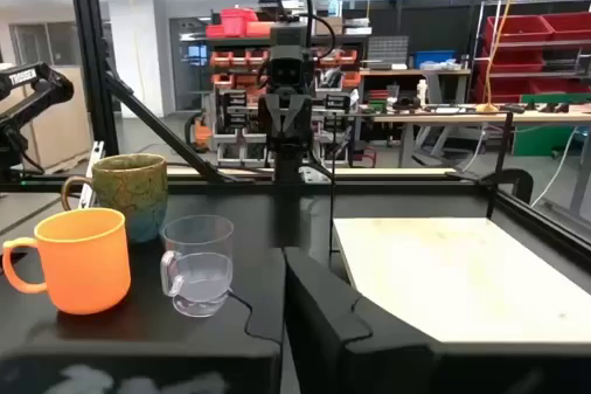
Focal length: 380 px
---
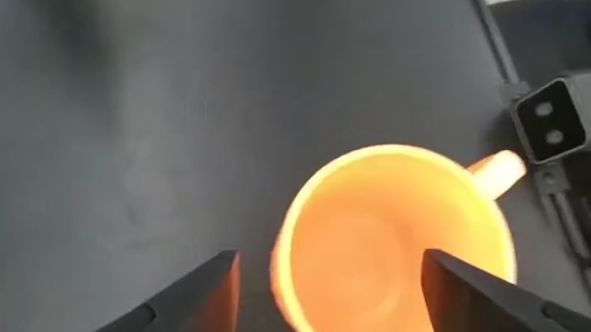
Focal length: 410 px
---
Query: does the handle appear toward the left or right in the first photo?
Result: left
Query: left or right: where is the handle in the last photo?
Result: right
